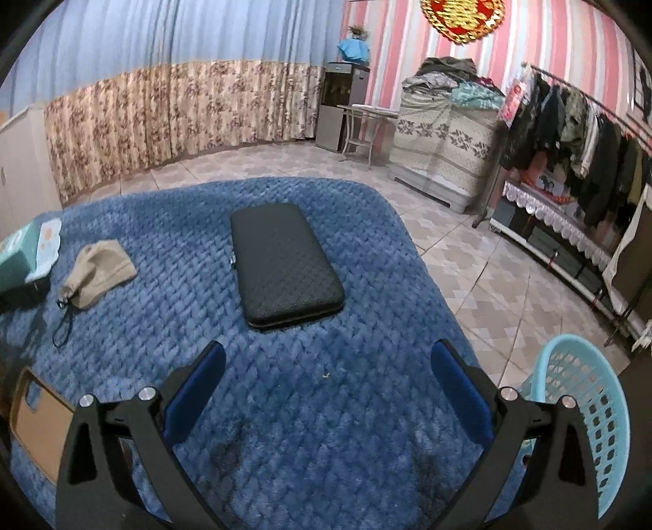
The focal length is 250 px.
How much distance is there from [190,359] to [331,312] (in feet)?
0.370

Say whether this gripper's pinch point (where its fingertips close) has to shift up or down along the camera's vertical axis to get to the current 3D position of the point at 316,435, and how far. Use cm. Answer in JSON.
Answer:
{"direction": "down", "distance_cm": 6.3}

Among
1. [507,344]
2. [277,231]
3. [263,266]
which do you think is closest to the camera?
[263,266]

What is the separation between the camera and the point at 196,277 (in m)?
0.208

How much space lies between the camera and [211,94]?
68.43 inches

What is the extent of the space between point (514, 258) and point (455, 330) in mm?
1641

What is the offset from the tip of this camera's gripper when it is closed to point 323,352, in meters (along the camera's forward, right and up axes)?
(0.040, -0.004, -0.023)

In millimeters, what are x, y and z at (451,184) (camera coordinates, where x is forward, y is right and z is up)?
(1657, 937, 631)

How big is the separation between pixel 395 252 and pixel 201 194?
263 millimetres

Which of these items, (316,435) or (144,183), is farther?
(144,183)

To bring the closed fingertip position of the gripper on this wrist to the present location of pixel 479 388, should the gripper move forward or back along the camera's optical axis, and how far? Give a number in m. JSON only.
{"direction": "back", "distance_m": 0.063}

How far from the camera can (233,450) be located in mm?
110

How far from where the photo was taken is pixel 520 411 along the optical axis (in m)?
0.050

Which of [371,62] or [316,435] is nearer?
[316,435]

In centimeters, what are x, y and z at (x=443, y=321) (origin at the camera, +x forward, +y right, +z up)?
(20.4, 10.4, -4.8)

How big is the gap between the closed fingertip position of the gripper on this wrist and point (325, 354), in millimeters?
45

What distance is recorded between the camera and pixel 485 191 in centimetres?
170.7

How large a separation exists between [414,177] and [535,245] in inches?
43.84

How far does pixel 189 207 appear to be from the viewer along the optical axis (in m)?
0.282

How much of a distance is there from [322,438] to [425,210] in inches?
68.67

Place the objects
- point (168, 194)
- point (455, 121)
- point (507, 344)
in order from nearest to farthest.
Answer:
point (168, 194) < point (507, 344) < point (455, 121)

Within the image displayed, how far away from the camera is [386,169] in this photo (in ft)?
7.380

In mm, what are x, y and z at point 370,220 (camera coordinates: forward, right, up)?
(308, 54, 59)

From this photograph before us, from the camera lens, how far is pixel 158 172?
1706mm

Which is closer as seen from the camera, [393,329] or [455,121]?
[393,329]

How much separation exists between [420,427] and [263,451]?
0.100 meters

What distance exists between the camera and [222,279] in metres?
0.211
